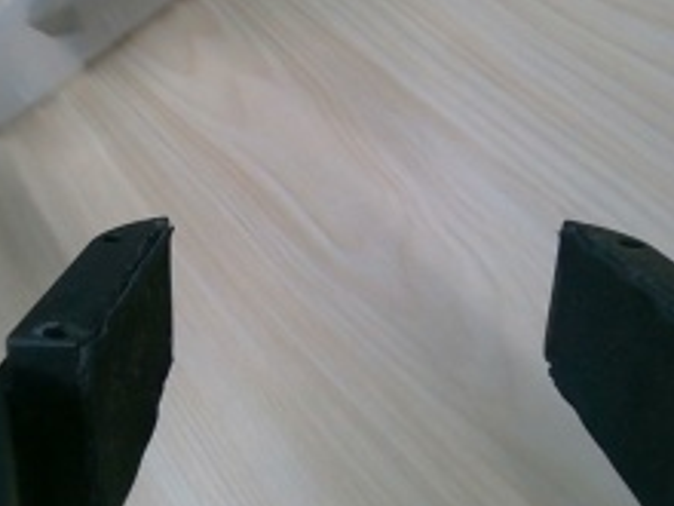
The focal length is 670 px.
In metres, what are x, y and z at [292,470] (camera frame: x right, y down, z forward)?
(-0.013, 0.063, 0.198)

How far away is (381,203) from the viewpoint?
0.230 metres

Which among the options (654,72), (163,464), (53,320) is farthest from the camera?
(654,72)

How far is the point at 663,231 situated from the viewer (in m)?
0.204

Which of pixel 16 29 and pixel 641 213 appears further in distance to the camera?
pixel 16 29

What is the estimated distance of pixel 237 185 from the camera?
0.248 metres

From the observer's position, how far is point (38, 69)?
275mm

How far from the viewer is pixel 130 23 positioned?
289mm

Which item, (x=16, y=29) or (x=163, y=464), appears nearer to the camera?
(x=163, y=464)

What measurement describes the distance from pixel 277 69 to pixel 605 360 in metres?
0.209

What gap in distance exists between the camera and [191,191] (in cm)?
25.1

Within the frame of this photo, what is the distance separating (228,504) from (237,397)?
0.103 feet

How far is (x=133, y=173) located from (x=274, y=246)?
73mm

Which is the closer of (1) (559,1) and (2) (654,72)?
(2) (654,72)

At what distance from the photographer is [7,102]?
27.8 centimetres

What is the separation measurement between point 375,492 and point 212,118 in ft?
0.508

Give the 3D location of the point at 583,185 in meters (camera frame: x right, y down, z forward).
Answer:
(0.078, -0.022, 0.216)

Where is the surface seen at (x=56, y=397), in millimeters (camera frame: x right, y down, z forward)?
(-28, 14, 66)

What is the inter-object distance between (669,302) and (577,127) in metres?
0.161

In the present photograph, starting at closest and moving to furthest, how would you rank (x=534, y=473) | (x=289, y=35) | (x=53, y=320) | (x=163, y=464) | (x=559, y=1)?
1. (x=53, y=320)
2. (x=534, y=473)
3. (x=163, y=464)
4. (x=559, y=1)
5. (x=289, y=35)

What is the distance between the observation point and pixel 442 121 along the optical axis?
0.784 ft

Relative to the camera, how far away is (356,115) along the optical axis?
24.9 centimetres

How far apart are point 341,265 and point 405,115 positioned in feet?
0.207
